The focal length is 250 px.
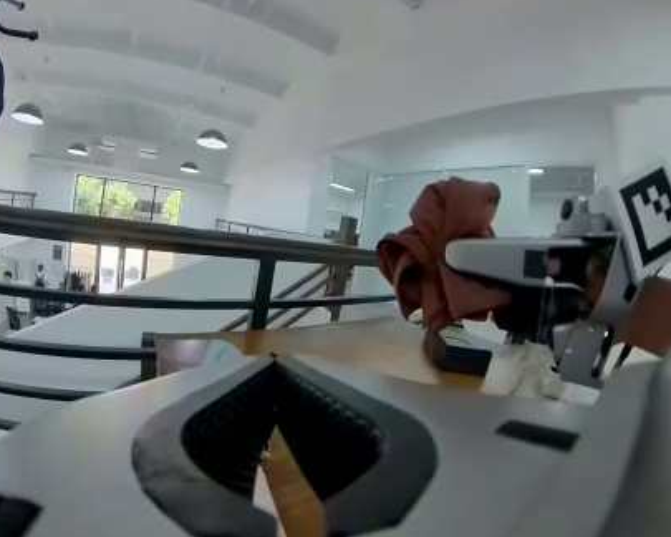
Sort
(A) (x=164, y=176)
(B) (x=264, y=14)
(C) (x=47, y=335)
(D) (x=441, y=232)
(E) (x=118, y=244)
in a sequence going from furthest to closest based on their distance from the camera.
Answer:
(A) (x=164, y=176), (B) (x=264, y=14), (C) (x=47, y=335), (E) (x=118, y=244), (D) (x=441, y=232)

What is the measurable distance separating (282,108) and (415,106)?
2.83 meters

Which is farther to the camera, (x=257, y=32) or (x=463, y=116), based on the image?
(x=257, y=32)

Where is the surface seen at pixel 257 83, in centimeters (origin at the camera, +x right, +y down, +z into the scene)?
(-120.9, -318.9, 344.9)

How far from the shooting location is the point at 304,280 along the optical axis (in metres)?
2.72

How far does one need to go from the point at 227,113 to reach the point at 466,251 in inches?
217.03

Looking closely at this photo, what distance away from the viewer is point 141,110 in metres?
3.59

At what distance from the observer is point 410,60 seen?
2082 mm

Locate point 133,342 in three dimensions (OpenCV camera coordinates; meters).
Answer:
(-1.662, 0.704, 1.682)

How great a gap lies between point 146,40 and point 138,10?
636 millimetres

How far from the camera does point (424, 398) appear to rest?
0.07 meters

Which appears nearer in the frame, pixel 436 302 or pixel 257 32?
pixel 436 302

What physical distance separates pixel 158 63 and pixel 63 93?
2479mm

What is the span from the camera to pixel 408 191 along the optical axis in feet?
14.46

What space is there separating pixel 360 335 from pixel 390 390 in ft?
2.83

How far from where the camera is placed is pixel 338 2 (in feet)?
6.62

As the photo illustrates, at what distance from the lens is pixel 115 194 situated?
14.044ft

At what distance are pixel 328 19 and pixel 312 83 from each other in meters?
1.09

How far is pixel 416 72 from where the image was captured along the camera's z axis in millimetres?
2059

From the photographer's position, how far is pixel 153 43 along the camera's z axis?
218.2cm

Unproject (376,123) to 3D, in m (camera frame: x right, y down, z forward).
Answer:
(0.521, -1.573, 2.535)

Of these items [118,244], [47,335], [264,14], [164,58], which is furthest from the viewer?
[164,58]

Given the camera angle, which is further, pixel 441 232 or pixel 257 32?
pixel 257 32
